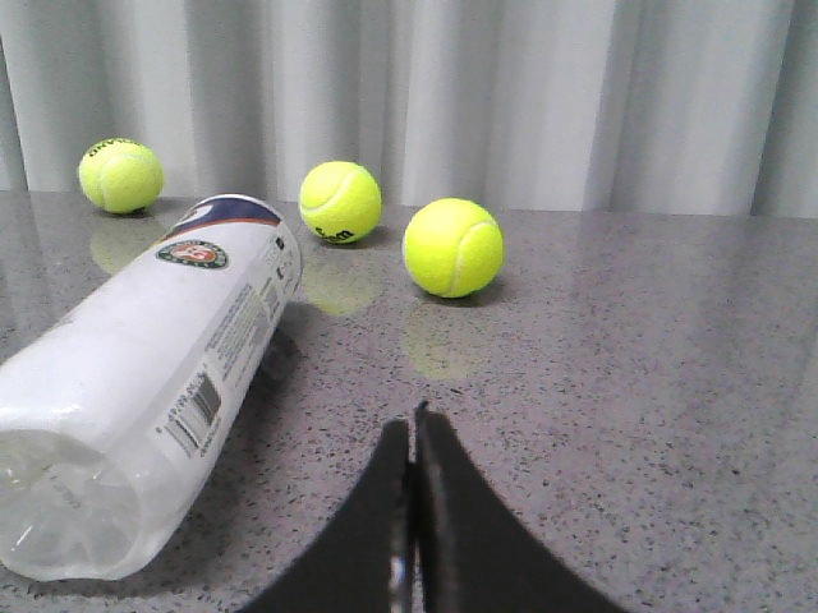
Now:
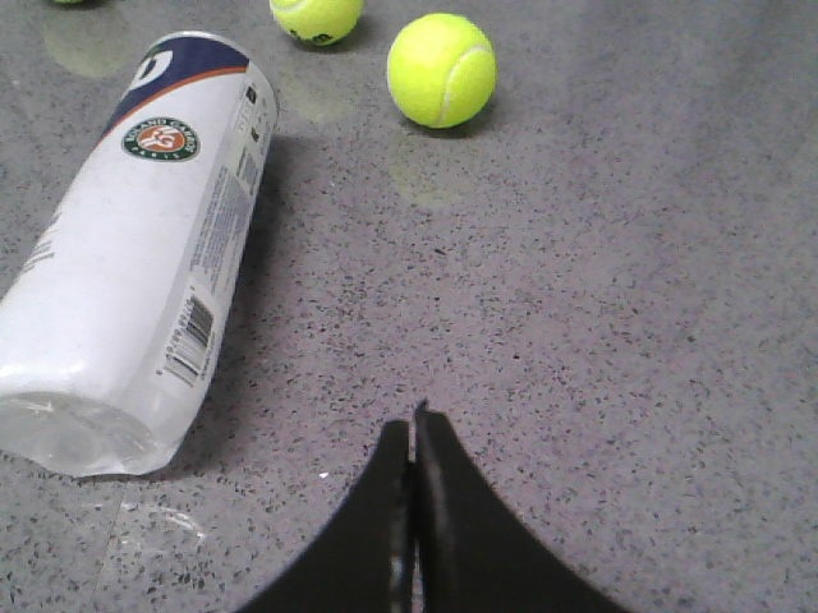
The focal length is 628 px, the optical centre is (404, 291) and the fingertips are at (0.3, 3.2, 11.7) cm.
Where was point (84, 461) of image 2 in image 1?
[50, 557]
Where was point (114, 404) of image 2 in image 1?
[105, 450]
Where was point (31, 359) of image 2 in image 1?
[28, 397]
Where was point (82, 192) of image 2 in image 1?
[111, 284]
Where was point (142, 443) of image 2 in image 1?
[123, 520]
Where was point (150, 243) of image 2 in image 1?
[170, 319]
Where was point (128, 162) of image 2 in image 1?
[160, 265]
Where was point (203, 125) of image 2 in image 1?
[235, 251]
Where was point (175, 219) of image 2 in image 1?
[197, 307]
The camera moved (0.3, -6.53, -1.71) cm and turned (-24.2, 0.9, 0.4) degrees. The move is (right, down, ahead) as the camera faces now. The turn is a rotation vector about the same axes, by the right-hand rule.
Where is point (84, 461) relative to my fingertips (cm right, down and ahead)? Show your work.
Same point in image 1: (50, 557)
Lens distortion: small
With the camera's turn undone = (50, 557) rotated by (24.2, -0.9, -0.4) degrees = (67, 281)
Parallax in y = 281 - 461 = -180 px
Pixels from centre = 281 - 291 = -10 px
Depth = (focal length * move down - pixels from centre * move ahead) / parallax = (628 * (-6.53) - (-10) * (-1.71)) / (-180) = (-4100.84 - 17.1) / (-180) = -4117.94 / (-180) = 22.9 cm
Right of the camera ~ -11.5 cm
Down from the camera ~ 6.1 cm
From the fingertips = (right, down, depth) - fingertips = (-11.5, 6.1, 22.9) - (0.3, 3.2, 11.7) = (-11.8, 2.9, 11.2) cm
Between the fingers? no
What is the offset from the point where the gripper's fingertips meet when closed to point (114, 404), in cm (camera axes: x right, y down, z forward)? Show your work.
Same point in image 1: (105, 450)
Lens distortion: small
With the camera's turn undone = (105, 450) rotated by (24.2, -0.9, -0.4) degrees = (98, 183)
Parallax in y = 183 - 404 = -221 px
Pixels from centre = 183 - 291 = -108 px
Depth = (focal length * move down - pixels from centre * move ahead) / parallax = (628 * (-6.53) - (-108) * (-1.71)) / (-221) = (-4100.84 - 184.68) / (-221) = -4285.52 / (-221) = 19.4 cm
Right of the camera = (x - centre x) * depth / focal length = (114 - 404) * 19.4 / 628 = -9.0 cm
Down from the camera = (y - centre y) * depth / focal length = (404 - 291) * 19.4 / 628 = 3.5 cm
From the fingertips = (right, down, depth) - fingertips = (-9.0, 3.5, 19.4) - (0.3, 3.2, 11.7) = (-9.3, 0.3, 7.7) cm
Between the fingers? no
